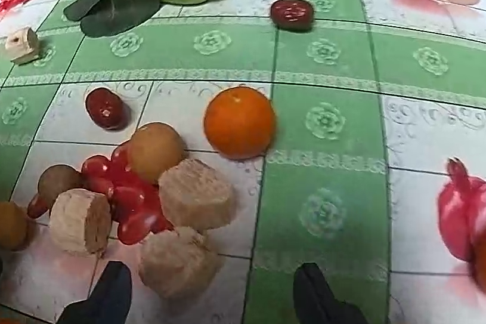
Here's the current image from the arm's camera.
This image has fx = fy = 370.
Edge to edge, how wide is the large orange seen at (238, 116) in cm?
Around 3.1 cm
